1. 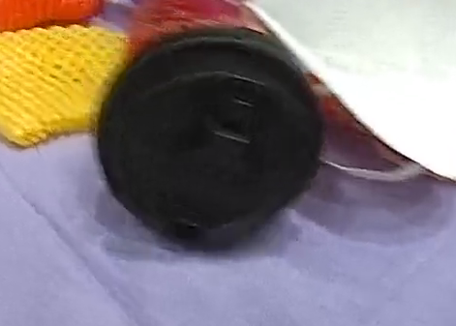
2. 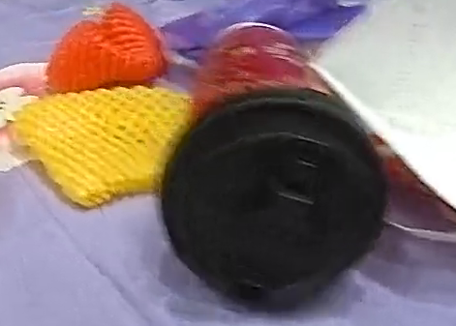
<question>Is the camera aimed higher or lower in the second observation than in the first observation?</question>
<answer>Higher</answer>
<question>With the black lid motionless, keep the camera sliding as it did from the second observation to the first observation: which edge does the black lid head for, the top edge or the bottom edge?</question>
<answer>The top edge</answer>
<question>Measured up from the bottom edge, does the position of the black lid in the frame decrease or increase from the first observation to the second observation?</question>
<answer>Decrease</answer>
